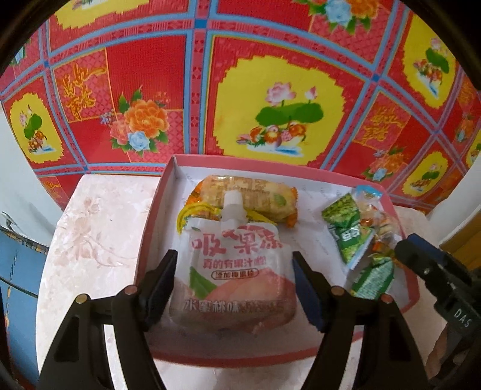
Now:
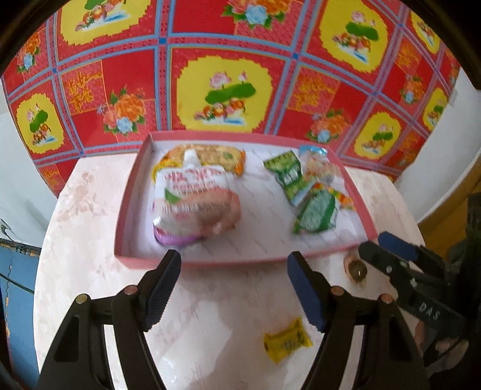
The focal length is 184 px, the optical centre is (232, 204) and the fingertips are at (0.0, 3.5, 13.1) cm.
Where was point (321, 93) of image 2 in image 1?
[390, 127]
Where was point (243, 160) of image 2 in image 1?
[296, 204]
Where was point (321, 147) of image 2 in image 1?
[376, 188]
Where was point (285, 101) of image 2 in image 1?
[353, 133]
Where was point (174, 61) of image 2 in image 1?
[217, 57]
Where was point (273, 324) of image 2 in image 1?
out of view
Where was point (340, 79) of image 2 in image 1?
[411, 112]
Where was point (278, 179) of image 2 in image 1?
[333, 232]
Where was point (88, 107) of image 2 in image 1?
[89, 114]
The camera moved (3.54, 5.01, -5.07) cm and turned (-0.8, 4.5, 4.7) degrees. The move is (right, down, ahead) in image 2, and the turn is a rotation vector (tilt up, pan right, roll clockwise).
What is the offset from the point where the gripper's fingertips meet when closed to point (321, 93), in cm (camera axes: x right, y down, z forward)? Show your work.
In image 1: (390, 127)
Lens distortion: too large to triangulate
Depth ≈ 19.6 cm
Right of the camera ≈ 12.1 cm
Down from the camera ≈ -15.1 cm
From the fingertips = (right, down, depth) − fingertips = (12.1, -15.1, 19.6) − (0.0, 3.5, 13.1) = (12.1, -18.6, 6.5) cm
Is that point where the fingertips would close? no
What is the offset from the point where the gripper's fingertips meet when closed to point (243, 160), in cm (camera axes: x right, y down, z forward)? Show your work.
In image 1: (296, 204)
Lens distortion: small
Without the rotation = (296, 204) rotated by (0.8, -4.5, -4.7) degrees = (280, 197)
Disparity in x = 280 − 243 = 37 px
Pixels from centre = 280 − 232 = 48 px
Depth = (focal length × move right − pixels from centre × move ahead) ÷ disparity = (184 × 3.54 − 48 × (-5.07)) ÷ 37 = (651.36 − (-243.36)) ÷ 37 = 894.72 ÷ 37 = 24.2 cm
Right of the camera = (x − centre x) × depth ÷ focal length = (243 − 232) × 24.2 ÷ 184 = 1.4 cm
Down from the camera = (y − centre y) × depth ÷ focal length = (160 − 204) × 24.2 ÷ 184 = -5.8 cm
From the fingertips = (right, down, depth) − fingertips = (1.4, -5.8, 24.2) − (0.0, 3.5, 13.1) = (1.4, -9.3, 11.1) cm
Is that point where the fingertips would close? no
